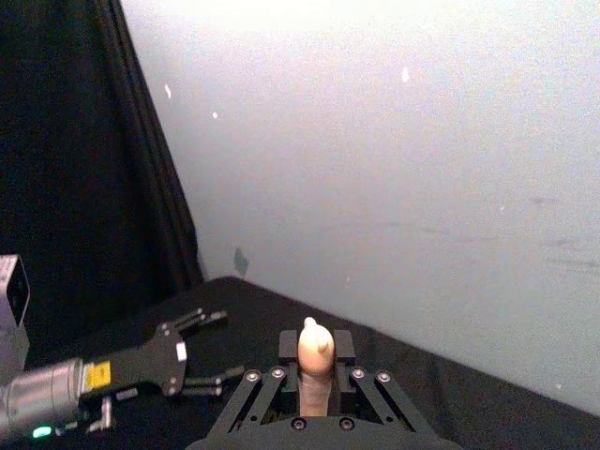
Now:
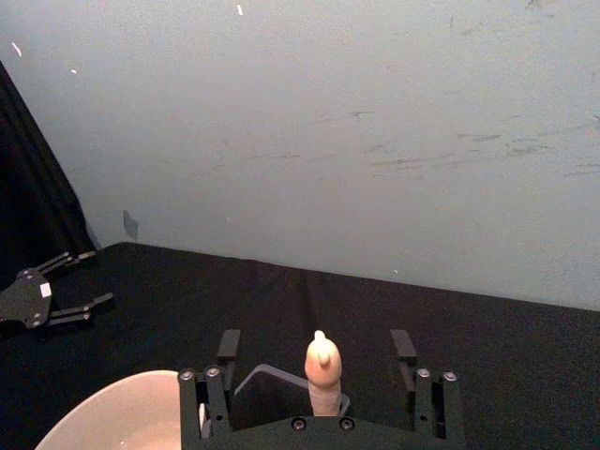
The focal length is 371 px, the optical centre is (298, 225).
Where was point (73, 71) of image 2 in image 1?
[214, 116]
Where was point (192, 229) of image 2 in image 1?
[306, 280]
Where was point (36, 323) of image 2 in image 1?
[172, 390]
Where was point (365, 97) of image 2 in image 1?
[554, 184]
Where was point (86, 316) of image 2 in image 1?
[218, 391]
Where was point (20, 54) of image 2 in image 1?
[169, 96]
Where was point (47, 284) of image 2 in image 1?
[182, 344]
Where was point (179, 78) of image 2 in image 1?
[322, 135]
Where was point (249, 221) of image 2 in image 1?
[374, 287]
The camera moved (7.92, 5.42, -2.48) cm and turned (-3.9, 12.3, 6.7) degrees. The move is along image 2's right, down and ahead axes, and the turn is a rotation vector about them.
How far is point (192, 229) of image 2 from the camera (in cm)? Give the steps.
Match in image 1: (306, 280)
Lens distortion: small
Without the rotation = (306, 280) rotated by (3.9, -12.3, -6.7) degrees = (231, 258)
Parallax in x = 231 - 192 = 39 px
Pixels from centre = 231 - 298 = -67 px
Depth = (focal length * move right - pixels from centre * move ahead) / parallax = (371 * 7.92 - (-67) * (-2.48)) / 39 = (2938.32 - 166.16) / 39 = 2772.16 / 39 = 71.1 cm
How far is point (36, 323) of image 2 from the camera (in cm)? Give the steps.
Match in image 1: (172, 390)
Lens distortion: small
Without the rotation = (172, 390) rotated by (3.9, -12.3, -6.7) degrees = (101, 394)
Parallax in y = 394 - 323 = 71 px
Pixels from centre = 394 - 225 = 169 px
Depth = (focal length * move down - pixels from centre * move ahead) / parallax = (371 * 5.42 - 169 * (-2.48)) / 71 = (2010.82 - (-419.12)) / 71 = 2429.94 / 71 = 34.2 cm
